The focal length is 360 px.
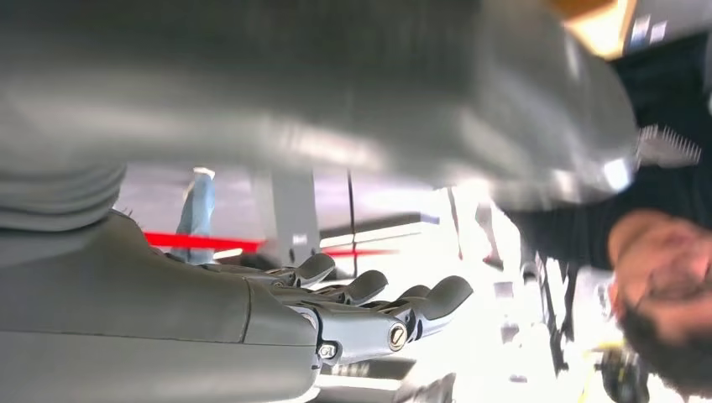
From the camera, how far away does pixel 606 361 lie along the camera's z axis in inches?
60.89
